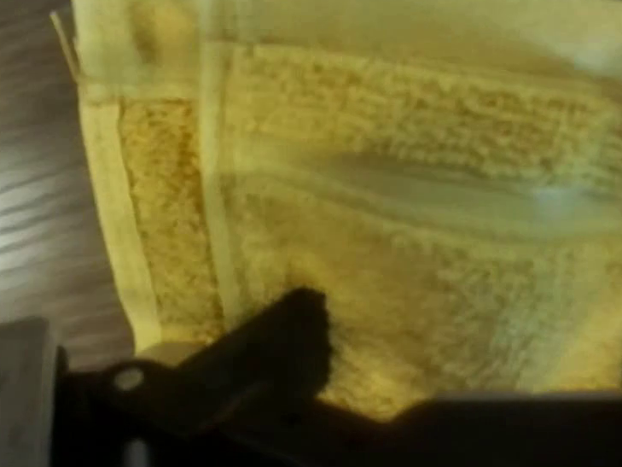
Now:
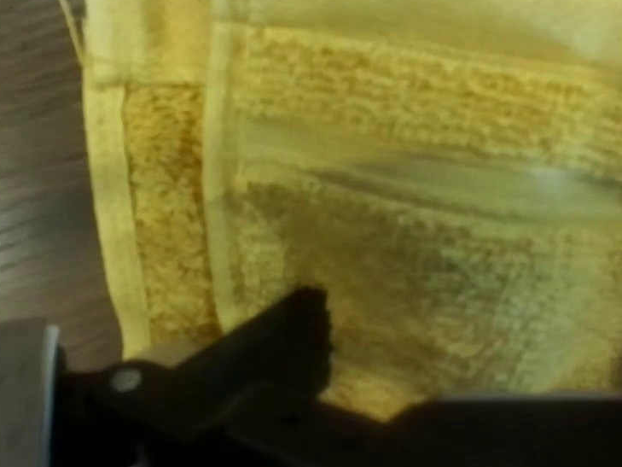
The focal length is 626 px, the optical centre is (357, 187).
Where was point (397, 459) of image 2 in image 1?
on the gripper
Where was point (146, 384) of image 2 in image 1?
on the gripper
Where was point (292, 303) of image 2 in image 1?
on the gripper
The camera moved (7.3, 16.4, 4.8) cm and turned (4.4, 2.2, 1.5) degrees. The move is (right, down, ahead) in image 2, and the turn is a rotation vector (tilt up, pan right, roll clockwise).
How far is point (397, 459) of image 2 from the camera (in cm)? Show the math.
In image 1: it moves with the camera, so can't triangulate
Depth by eye ~ 7.4 cm
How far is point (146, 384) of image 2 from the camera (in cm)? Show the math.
In image 1: it moves with the camera, so can't triangulate
Depth by eye ~ 9.5 cm
